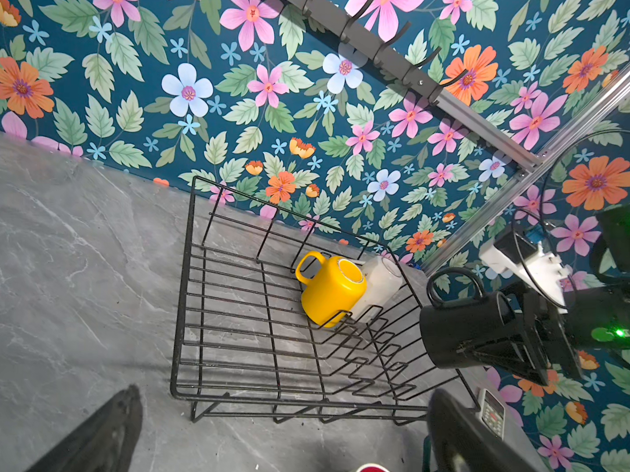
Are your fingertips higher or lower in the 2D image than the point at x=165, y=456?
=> Higher.
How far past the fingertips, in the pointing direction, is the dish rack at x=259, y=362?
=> About 25 cm.
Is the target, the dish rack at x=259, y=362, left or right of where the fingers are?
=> Left.
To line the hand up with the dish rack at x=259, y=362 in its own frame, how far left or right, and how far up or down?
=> 3 cm left and 26 cm down.
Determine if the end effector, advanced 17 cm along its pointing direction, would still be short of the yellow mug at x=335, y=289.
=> Yes.
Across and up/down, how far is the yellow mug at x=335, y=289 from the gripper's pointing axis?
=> 9 cm right and 19 cm down.
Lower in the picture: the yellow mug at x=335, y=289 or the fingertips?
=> The fingertips.
